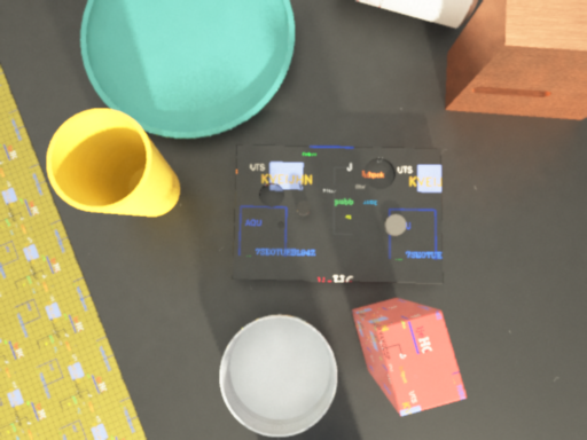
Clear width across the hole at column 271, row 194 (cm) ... 2
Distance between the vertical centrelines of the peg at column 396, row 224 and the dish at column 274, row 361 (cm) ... 16
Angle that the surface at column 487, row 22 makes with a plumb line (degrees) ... 0
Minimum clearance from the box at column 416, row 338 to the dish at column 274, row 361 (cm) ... 3
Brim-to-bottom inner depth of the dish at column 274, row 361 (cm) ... 3
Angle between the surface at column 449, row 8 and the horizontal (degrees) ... 71
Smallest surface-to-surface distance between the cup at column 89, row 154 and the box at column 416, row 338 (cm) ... 17
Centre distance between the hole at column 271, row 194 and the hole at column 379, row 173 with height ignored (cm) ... 10
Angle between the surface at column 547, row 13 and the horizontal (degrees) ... 0
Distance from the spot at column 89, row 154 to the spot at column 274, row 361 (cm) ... 22
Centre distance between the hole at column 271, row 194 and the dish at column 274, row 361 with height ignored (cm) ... 15
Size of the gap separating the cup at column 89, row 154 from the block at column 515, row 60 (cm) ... 24
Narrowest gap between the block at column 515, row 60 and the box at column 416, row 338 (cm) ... 18
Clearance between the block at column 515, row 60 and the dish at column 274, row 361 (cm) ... 23
